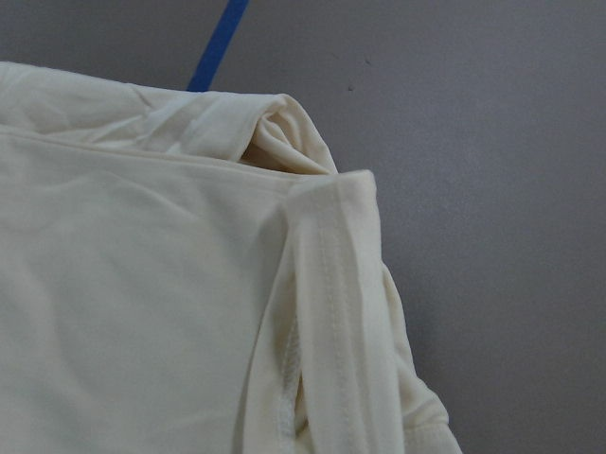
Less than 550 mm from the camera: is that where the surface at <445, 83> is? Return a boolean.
true

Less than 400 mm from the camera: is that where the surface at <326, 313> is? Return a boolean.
true

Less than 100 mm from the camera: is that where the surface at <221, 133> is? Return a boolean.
false

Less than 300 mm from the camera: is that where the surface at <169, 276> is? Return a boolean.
true

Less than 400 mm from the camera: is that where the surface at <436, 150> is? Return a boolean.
true

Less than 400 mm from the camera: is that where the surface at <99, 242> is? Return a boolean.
true

